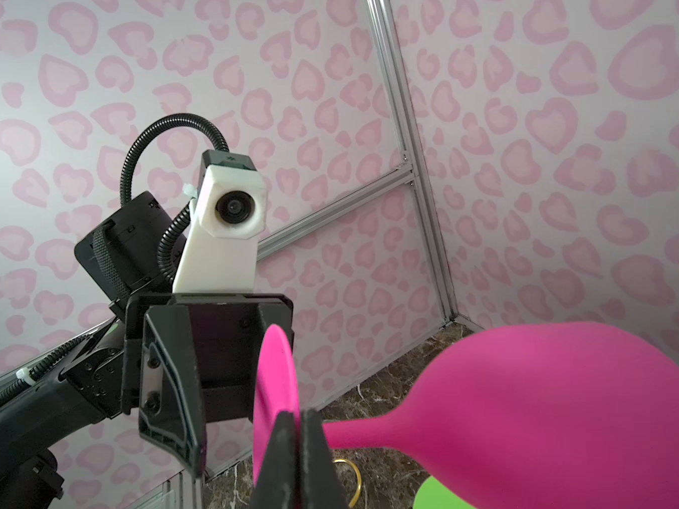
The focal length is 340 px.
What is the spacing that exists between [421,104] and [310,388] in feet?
2.225

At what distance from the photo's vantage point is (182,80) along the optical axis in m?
0.574

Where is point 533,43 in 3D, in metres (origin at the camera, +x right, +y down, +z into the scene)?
(0.267, -0.276, 0.498)

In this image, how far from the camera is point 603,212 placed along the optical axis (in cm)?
52.9

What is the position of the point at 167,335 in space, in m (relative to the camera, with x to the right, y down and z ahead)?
(-0.082, 0.036, 0.153)

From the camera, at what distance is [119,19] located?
0.509 metres

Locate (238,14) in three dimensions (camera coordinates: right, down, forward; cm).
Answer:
(-18.8, -41.7, 58.7)

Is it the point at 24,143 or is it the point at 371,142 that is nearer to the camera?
the point at 24,143

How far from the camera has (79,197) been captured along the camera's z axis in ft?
1.796

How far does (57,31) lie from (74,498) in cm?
86.3

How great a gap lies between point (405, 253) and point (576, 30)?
1.707 ft

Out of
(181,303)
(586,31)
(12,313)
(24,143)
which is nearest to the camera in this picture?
(181,303)

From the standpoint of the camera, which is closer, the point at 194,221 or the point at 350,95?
the point at 194,221

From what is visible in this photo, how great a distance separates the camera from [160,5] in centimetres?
53.0

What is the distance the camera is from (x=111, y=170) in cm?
56.0

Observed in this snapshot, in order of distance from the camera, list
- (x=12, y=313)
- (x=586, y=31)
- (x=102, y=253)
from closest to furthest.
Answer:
(x=102, y=253) < (x=586, y=31) < (x=12, y=313)

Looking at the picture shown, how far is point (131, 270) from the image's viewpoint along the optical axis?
23.7 cm

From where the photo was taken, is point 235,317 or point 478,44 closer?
point 235,317

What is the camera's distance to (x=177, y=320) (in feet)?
0.528

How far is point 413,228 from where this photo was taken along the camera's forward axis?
0.873m

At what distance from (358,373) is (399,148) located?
0.547 metres

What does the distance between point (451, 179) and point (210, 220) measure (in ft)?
2.184

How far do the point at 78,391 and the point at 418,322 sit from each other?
824mm
